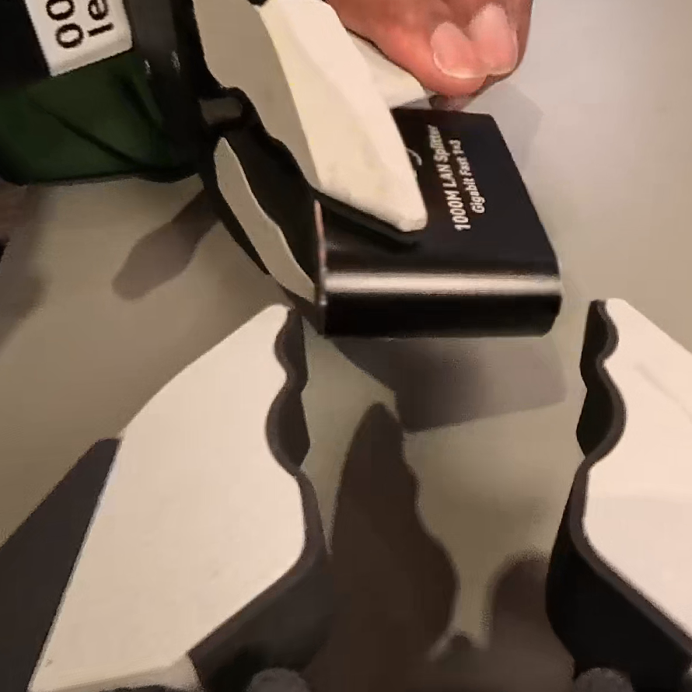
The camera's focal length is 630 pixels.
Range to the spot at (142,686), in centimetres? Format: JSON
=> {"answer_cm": 6.5}
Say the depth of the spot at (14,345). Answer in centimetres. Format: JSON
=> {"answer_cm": 31.5}
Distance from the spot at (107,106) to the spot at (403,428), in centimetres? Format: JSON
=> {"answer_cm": 22.8}
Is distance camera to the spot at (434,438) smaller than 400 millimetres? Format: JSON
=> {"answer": true}
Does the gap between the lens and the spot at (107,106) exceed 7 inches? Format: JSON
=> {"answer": true}
